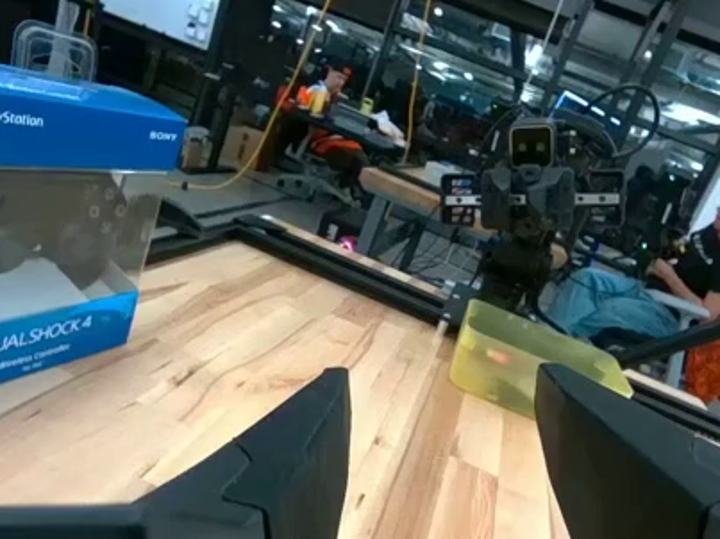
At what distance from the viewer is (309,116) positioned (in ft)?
13.018

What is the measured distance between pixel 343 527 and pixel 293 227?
2.016 ft

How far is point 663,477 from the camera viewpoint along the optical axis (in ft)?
0.205

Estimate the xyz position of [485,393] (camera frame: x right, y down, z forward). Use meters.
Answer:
(0.133, 0.132, 0.604)

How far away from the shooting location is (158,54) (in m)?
4.738

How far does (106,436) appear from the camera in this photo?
1.157 feet

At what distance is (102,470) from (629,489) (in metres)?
0.324

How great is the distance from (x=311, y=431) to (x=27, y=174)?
1.058 feet

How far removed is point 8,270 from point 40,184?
0.054 metres

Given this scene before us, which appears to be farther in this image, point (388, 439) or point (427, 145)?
point (427, 145)

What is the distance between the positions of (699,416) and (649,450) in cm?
77.7

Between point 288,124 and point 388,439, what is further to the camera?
point 288,124

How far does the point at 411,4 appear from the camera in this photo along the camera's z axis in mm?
4433

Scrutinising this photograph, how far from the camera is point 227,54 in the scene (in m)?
4.366

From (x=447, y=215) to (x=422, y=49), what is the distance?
4157 millimetres

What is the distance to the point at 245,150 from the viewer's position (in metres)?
4.541

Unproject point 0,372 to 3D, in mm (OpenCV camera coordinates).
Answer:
(-220, 63, 362)

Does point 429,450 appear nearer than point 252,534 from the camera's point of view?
No

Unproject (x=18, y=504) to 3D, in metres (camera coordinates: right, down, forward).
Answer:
(-0.167, 0.116, 0.287)

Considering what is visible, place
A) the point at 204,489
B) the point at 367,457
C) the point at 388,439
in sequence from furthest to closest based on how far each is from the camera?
the point at 388,439, the point at 367,457, the point at 204,489

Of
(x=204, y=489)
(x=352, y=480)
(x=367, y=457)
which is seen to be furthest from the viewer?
(x=367, y=457)

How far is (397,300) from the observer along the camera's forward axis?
2.534ft

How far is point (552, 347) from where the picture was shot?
692 mm
